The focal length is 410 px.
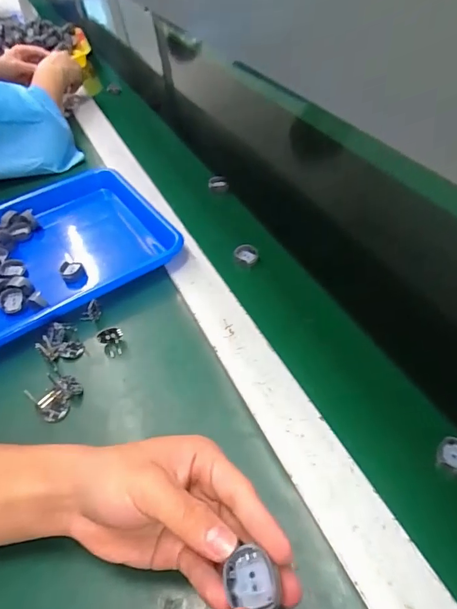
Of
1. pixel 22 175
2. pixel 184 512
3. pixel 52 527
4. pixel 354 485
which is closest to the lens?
pixel 184 512

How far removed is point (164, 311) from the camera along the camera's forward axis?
45.1 centimetres

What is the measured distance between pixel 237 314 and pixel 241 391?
90 mm

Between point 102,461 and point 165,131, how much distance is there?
0.731 meters

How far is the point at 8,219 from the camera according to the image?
0.556 metres

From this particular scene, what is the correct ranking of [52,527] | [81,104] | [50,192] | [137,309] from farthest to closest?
[81,104] > [50,192] > [137,309] > [52,527]

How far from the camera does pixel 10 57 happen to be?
90.4cm

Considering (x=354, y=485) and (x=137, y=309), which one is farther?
(x=137, y=309)

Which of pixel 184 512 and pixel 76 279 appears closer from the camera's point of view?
pixel 184 512

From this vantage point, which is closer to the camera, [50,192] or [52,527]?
[52,527]

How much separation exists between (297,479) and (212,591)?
0.125 m

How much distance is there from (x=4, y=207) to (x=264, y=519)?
0.533 m

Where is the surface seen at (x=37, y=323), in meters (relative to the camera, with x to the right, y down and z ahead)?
(-0.202, 0.019, 0.437)

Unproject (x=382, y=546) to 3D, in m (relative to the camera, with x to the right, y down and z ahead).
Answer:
(0.104, 0.164, 0.280)

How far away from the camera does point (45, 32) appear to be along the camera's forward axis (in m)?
1.161

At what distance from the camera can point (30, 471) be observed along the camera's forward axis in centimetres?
27.1

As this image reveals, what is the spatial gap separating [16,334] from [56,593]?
0.803 ft

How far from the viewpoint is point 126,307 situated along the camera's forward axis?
0.459 metres

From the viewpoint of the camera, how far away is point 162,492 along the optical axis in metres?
0.226

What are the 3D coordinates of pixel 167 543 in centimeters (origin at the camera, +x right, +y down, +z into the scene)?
(-3.6, 14.2, 24.8)

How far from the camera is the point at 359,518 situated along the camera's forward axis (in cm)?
29.3

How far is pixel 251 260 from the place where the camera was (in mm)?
505

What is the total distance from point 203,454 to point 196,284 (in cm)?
24.3
